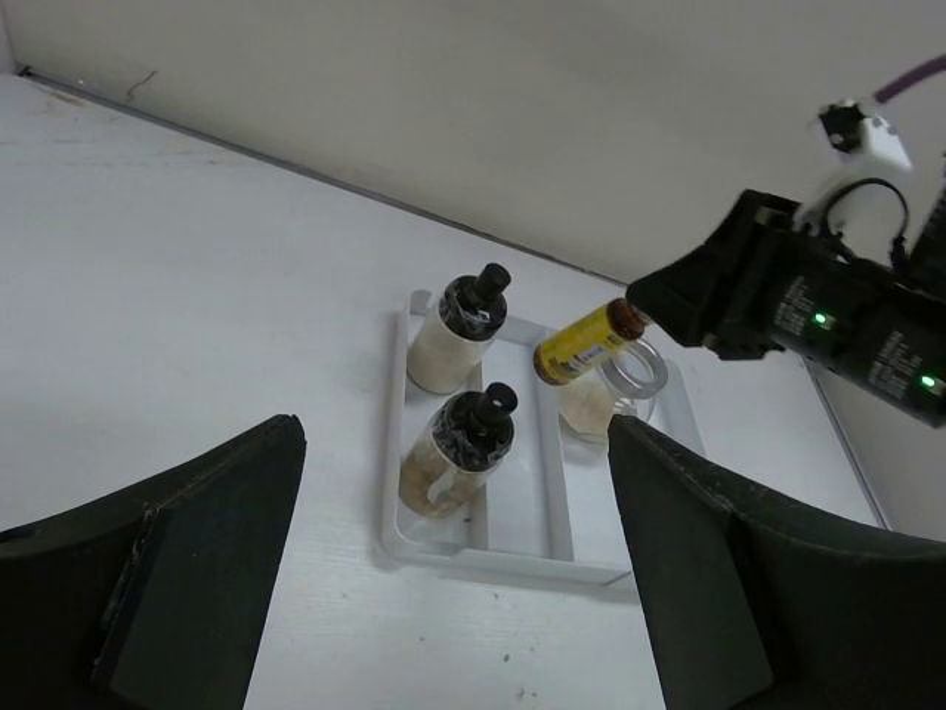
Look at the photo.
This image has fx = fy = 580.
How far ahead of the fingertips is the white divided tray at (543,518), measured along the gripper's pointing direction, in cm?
14.2
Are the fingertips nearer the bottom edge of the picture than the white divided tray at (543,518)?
no
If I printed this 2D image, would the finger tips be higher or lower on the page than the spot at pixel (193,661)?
higher
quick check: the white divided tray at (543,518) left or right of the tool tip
right
